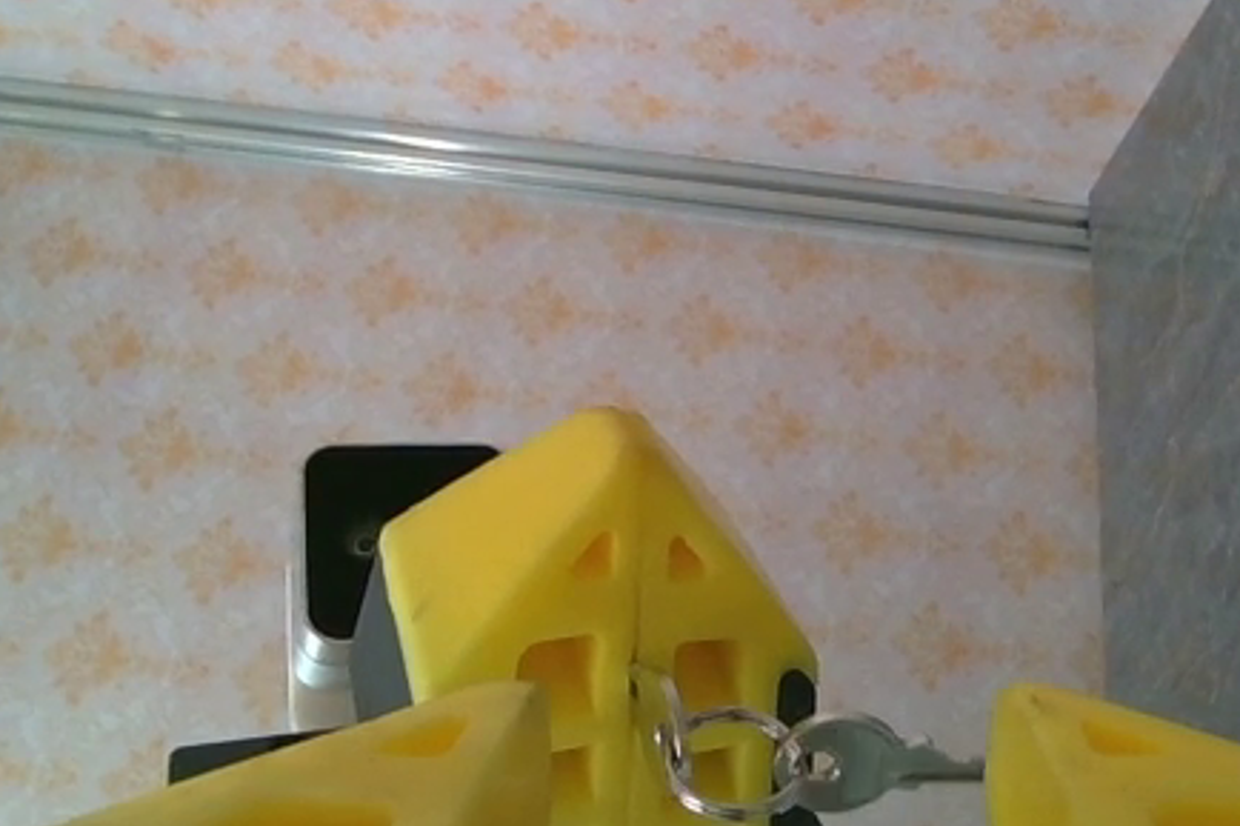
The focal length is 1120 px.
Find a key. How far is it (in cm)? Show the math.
Position in the image: (850, 758)
Endpoints: (873, 717), (882, 794)
Size in pixels = sqrt((882 - 873)^2 + (794 - 717)^2) = 78 px
Actual size: about 1.0 cm
Distance = focal length * actual size / size in pixels = 1120 * 1.0 / 78 = 14.4 cm
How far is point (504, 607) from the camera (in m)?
0.124
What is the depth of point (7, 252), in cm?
83.5
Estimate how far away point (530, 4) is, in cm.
73.9
